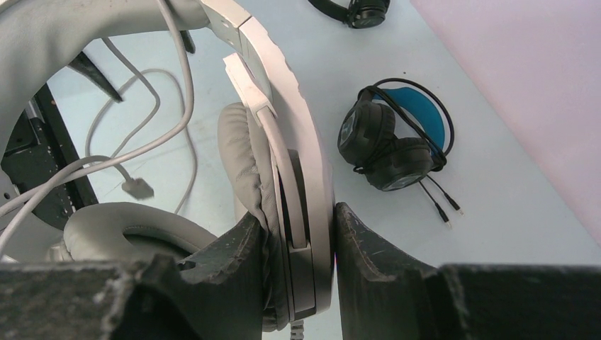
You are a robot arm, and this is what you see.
Moving straight at a fixed speed, which of the white headset or the black earcup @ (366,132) would take the camera more seconds to touch?
A) the white headset
B) the black earcup
Answer: B
If a laser pointer's dot moved from the white headset to the straddled ear cup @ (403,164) on a screen displaying this picture, would it travel right or left?
A) right
B) left
Answer: A
If this scene were split into depth-ordered layers for compositing, would the layer for the straddled ear cup sit above the layer for the white headset?
A) yes
B) no
Answer: B
As the camera sees it, on which side, left or right, is the plug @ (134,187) free to be touched without a sideways swipe also catching the white headset?
A) left
B) right
Answer: A
To separate the straddled ear cup from the plug by inserting the gripper between them, on which side of the straddled ear cup does it enter in the image, left or right?
A) right
B) left
Answer: B
If this image loads line by line from the top down, which of the plug or the black earcup appears on screen first?
A) the black earcup
B) the plug
Answer: A
